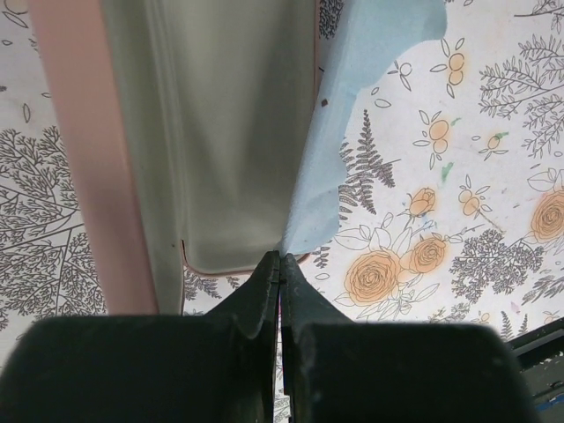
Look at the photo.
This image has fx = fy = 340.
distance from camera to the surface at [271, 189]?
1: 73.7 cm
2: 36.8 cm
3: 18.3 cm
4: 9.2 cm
3
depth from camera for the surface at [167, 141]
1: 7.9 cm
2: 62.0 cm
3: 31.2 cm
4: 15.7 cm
4
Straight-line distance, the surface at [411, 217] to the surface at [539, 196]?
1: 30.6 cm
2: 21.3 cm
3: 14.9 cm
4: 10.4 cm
4
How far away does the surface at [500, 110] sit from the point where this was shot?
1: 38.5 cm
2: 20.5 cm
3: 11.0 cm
2
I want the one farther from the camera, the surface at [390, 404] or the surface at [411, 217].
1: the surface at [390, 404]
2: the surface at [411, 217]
2
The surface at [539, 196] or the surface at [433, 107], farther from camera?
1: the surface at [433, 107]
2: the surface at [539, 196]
2
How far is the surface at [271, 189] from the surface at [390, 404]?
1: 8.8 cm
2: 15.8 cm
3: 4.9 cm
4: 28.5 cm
2
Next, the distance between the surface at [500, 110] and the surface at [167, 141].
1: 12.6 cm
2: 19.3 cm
2
